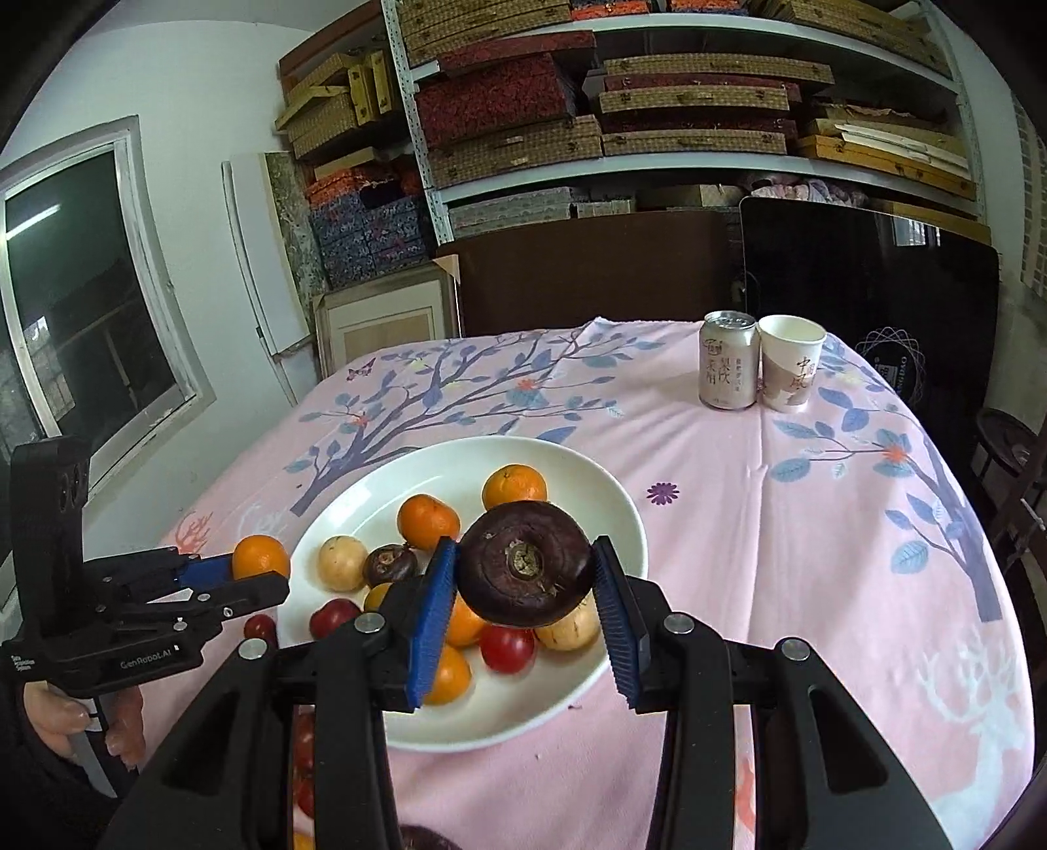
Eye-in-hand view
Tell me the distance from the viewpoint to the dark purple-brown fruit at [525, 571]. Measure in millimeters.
104
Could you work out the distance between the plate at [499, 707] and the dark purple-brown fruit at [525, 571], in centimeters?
12.9
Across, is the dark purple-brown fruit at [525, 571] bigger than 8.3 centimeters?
Nope
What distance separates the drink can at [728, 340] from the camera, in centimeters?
34.0
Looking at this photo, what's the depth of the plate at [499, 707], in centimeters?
18.0
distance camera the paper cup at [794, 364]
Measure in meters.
0.315
